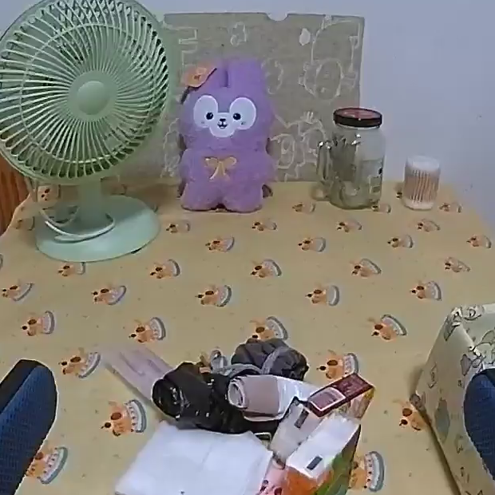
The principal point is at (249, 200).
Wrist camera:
1. Give me the signed offset of the purple plush from the camera along each of the axes x right, y up, z backward, in meters.
(-0.043, 0.157, -0.690)
2. Output the position of the green desk fan relative to the camera: x, y, z in meters, axes x right, y up, z backward.
(-0.181, 0.143, -0.456)
